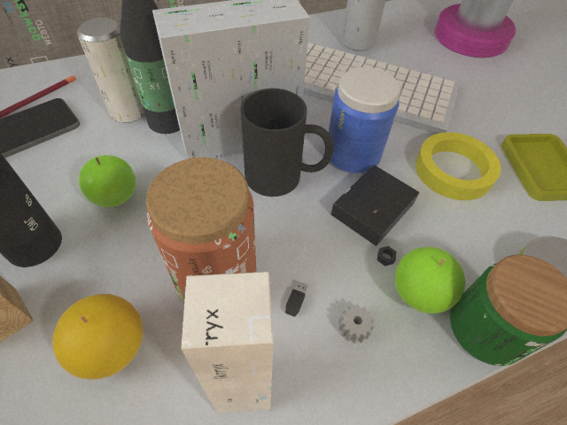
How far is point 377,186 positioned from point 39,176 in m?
0.439

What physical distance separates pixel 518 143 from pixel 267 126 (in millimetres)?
376

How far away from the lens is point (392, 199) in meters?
0.478

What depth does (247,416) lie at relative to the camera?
354 millimetres

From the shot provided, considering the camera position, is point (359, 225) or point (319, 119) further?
point (319, 119)

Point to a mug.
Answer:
[277,147]

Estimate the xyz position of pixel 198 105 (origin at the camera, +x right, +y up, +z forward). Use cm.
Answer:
(-10.1, 12.7, 46.5)

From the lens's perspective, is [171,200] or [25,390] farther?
[25,390]

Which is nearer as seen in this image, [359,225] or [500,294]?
[500,294]

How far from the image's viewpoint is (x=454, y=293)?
1.237ft

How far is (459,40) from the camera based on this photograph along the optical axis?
70.4cm

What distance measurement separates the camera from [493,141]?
23.01 inches

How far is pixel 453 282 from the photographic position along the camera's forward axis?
0.376m

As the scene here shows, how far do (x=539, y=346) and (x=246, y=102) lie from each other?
1.226 ft

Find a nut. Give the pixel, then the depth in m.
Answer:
(388, 251), 0.456 m

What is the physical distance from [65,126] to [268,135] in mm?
329

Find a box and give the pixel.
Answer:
(230, 338)

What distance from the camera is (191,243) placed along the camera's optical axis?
0.295 m

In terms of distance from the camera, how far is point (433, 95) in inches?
24.34

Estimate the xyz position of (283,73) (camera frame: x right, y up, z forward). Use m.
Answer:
(-0.001, 0.166, 0.469)
